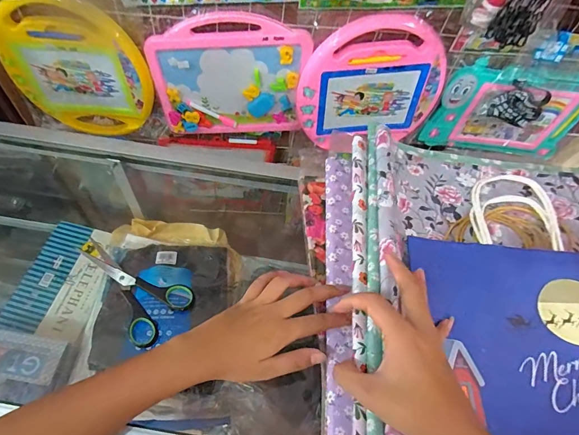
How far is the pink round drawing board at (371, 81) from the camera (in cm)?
67.9
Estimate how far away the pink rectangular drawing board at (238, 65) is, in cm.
68.7
